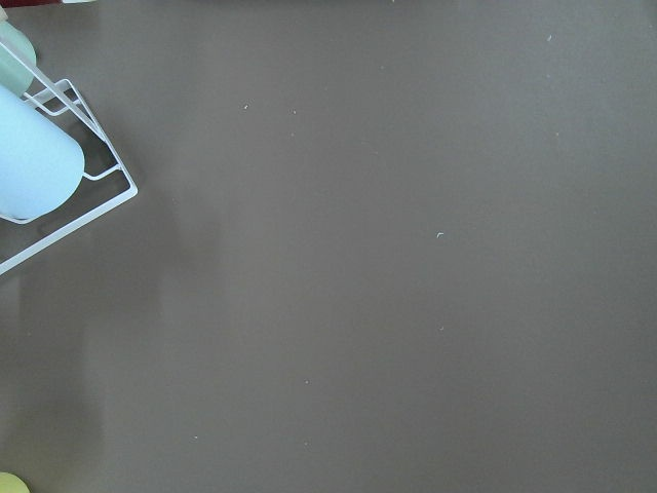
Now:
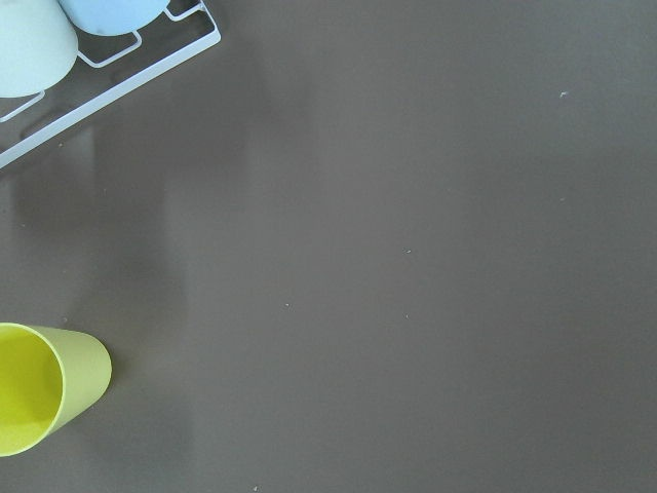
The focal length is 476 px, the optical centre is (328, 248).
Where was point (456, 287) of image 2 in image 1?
[301, 466]
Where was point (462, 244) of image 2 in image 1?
[312, 424]
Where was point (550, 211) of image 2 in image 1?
[397, 396]
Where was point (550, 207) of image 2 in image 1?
[397, 393]
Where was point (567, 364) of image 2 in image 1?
out of view
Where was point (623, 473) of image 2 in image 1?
out of view
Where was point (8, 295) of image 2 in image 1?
out of view
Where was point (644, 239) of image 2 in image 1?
[482, 431]
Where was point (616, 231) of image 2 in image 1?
[456, 421]
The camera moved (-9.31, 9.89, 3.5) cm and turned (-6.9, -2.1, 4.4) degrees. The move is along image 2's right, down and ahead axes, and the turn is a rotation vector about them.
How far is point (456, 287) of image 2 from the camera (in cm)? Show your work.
Match in image 1: (301, 466)
Lens distortion: small
Without the rotation = (301, 466) rotated by (6.9, 2.1, -4.4) degrees = (333, 401)
Parallax in x = 333 - 456 = -123 px
Pixels from centre = 333 - 328 = 5 px
Depth = (focal length * move right - pixels from centre * move ahead) / parallax = (476 * (-9.31) - 5 * 3.5) / (-123) = (-4431.56 - 17.5) / (-123) = -4449.06 / (-123) = 36.2 cm
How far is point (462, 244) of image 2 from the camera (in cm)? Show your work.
Match in image 1: (312, 424)
Lens distortion: small
Without the rotation = (312, 424) rotated by (6.9, 2.1, -4.4) degrees = (341, 361)
Parallax in x = 341 - 462 = -121 px
Pixels from centre = 341 - 328 = 13 px
Depth = (focal length * move right - pixels from centre * move ahead) / parallax = (476 * (-9.31) - 13 * 3.5) / (-121) = (-4431.56 - 45.5) / (-121) = -4477.06 / (-121) = 37.0 cm
